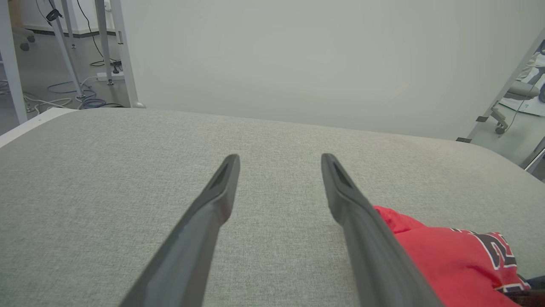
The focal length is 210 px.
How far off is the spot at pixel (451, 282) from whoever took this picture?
6.9 in
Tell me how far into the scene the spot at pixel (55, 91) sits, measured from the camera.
47.8 in
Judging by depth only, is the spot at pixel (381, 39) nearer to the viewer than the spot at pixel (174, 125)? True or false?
false
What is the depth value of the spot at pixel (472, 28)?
21.4 in
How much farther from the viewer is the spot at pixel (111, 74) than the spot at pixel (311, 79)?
31.3 in
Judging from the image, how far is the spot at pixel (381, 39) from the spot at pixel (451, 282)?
23.4 in
